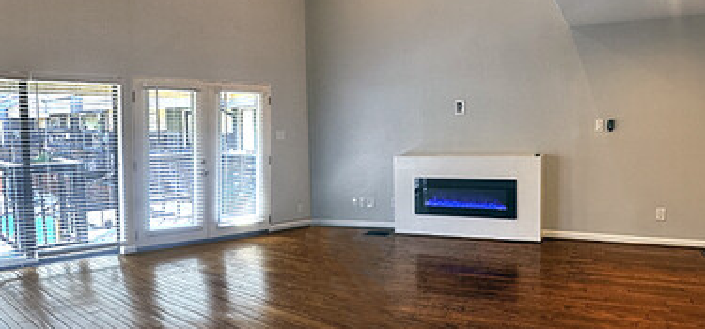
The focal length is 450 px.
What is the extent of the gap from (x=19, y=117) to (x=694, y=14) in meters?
6.86

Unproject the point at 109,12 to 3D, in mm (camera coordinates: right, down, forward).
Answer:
(-2633, -1683, 4931)

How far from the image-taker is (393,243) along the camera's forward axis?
536 cm

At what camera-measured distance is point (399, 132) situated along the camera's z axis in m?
5.95

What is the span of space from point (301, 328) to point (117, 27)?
3904 millimetres

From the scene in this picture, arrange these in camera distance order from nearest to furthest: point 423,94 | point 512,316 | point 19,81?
point 512,316 → point 19,81 → point 423,94

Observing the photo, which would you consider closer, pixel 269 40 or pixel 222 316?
pixel 222 316

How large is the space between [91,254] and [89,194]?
66cm

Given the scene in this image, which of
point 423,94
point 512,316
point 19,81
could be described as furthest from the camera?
point 423,94

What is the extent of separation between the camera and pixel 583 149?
491cm

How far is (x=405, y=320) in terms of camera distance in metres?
3.17

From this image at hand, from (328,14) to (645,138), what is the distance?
4.27 metres

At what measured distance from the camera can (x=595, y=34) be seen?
4.71m

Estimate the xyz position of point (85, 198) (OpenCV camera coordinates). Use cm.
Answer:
(-283, 33, 503)

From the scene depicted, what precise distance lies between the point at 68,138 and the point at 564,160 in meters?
5.40

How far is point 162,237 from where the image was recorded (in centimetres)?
547

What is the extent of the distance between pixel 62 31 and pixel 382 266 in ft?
13.3

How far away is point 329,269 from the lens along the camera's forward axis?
444 centimetres

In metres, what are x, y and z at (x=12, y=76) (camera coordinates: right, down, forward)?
(-3.28, -0.88, 4.49)

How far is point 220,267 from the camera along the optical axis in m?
4.64

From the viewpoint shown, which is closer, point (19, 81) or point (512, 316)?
point (512, 316)

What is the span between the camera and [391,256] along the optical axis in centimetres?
481
